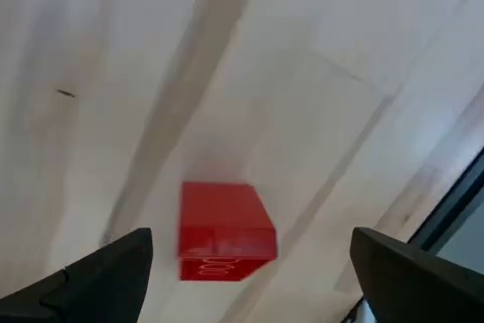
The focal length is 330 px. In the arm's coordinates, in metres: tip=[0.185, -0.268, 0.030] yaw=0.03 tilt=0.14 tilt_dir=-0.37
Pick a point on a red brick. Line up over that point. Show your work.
Red brick: at (224, 232)
Spot straight below the gripper: (257, 243)
Error right in the image ≈ -0.011 m
Error up in the image ≈ 0.005 m
Image right, in the arm's axes = (cos(yaw), sin(yaw)) = (cos(0.03), sin(0.03)) = (1.000, 0.030)
Image up, in the arm's axes = (-sin(yaw), cos(yaw)) = (-0.030, 1.000)
Move = error right × image right + error up × image up = -0.011 × (1.000, 0.030) + 0.005 × (-0.030, 1.000) = (-0.011, 0.005) m
New position = tip + move = (0.185, -0.268) + (-0.011, 0.005) = (0.174, -0.263) m
Distance to move = √((-0.011)² + 0.005²) = 0.012 m
Already lined up (within 0.02 m)? 0.012 < 0.02, so yes
